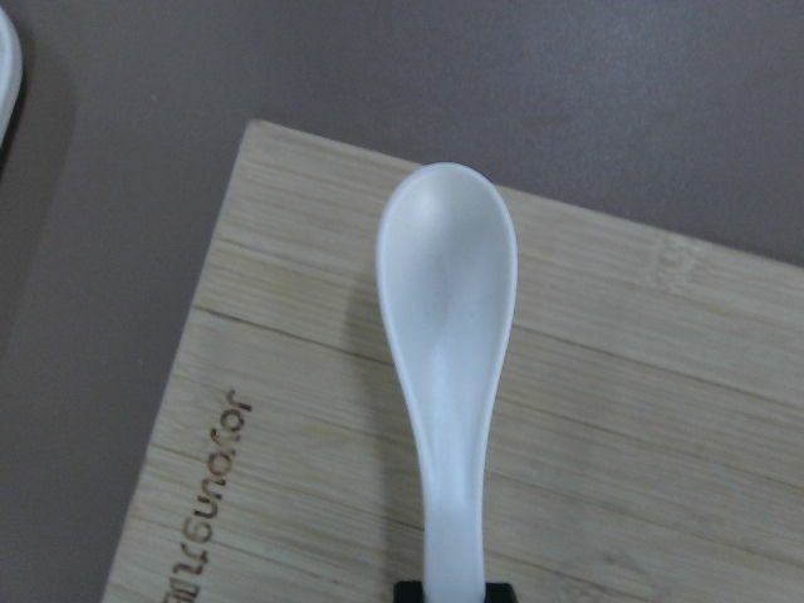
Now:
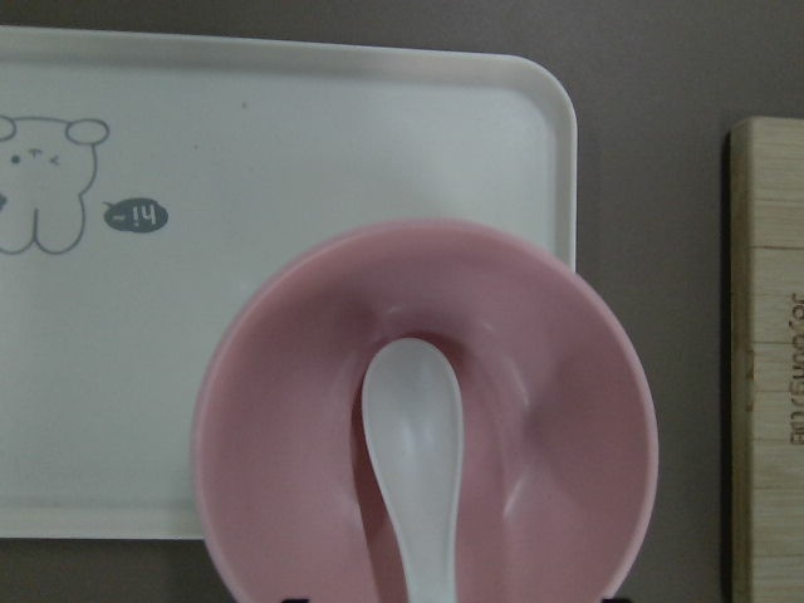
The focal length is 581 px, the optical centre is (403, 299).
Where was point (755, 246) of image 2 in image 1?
[196, 307]
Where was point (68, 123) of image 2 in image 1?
out of view
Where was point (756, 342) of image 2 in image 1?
[154, 444]
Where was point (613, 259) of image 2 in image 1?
[40, 279]
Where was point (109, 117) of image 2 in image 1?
out of view
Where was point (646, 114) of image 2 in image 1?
[144, 93]
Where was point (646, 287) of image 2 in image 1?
[72, 327]
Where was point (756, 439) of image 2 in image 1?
[112, 585]
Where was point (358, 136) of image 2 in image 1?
out of view
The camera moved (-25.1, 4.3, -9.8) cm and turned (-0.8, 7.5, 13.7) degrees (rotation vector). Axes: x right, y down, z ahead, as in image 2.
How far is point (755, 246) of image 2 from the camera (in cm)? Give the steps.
In image 1: (196, 307)
Lens distortion: small
Corrected for the turn = (196, 307) rotated by (0.8, -7.5, -13.7) degrees = (114, 360)
Disparity in x = 114 - 755 = -641 px
Pixels from centre = 114 - 403 = -289 px
Depth = (focal length · move right - pixels from centre · move ahead) / disparity = (581 · (-25.1) - (-289) · (-9.8)) / (-641) = (-14583.1 - 2832.2) / (-641) = -17415.3 / (-641) = 27.2 cm
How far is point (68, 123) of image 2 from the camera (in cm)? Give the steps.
In image 1: out of view, so can't triangulate
Estimated depth ≈ 26.3 cm
